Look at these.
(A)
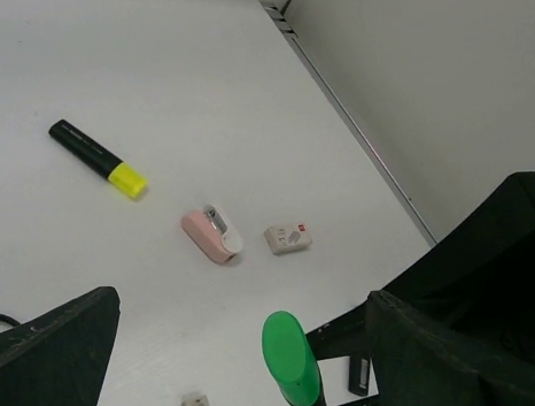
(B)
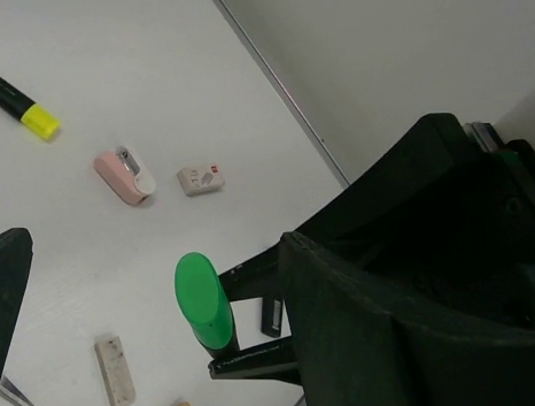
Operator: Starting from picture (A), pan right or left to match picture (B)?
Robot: Right.
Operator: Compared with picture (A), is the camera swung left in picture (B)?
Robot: No.
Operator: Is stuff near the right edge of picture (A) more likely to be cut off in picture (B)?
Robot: No.
